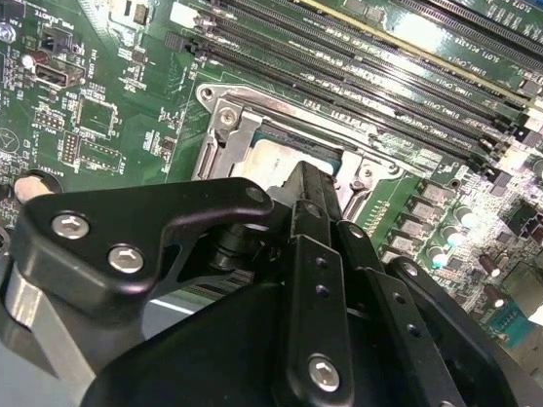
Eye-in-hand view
What's the distance from my viewpoint to point (259, 73)?
16.9 cm
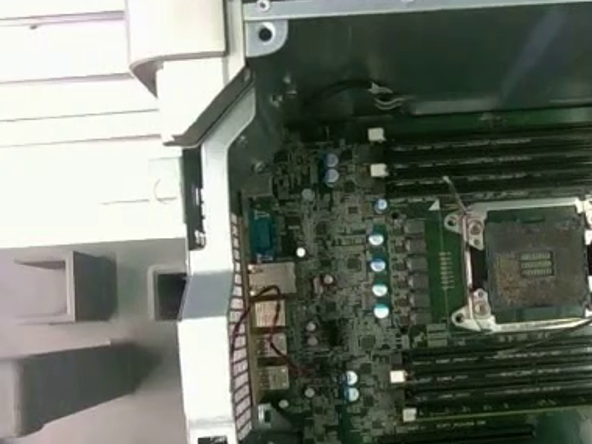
What's the distance from my viewpoint to point (321, 119)?
36.0 cm
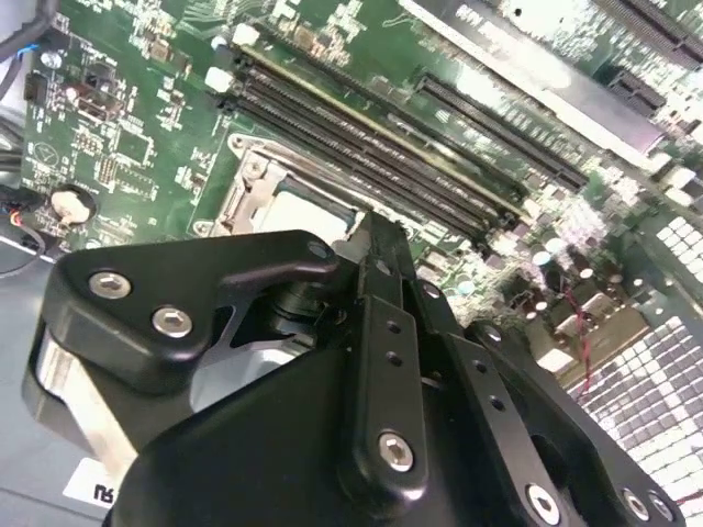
What's the distance from my viewpoint to point (175, 327)?
6.9 cm
